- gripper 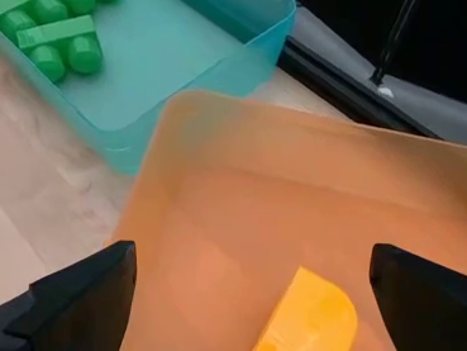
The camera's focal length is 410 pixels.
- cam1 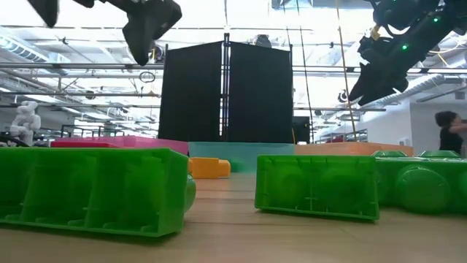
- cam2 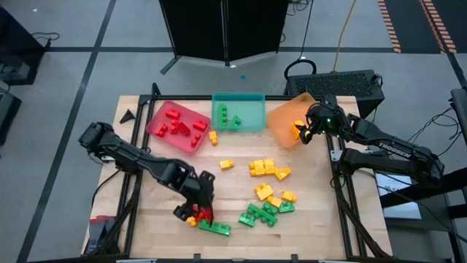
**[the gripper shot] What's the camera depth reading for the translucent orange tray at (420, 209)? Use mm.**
299 mm

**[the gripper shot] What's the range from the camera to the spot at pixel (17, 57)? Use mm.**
314 mm

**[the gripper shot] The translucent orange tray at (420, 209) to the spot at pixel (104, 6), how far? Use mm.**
343 mm

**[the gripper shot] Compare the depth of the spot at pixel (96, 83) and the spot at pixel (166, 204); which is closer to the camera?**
the spot at pixel (166, 204)

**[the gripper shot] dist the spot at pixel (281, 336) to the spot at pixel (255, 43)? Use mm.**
205 mm

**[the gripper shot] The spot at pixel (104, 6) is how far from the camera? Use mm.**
405 mm

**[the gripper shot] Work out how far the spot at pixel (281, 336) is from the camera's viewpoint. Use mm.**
187 mm

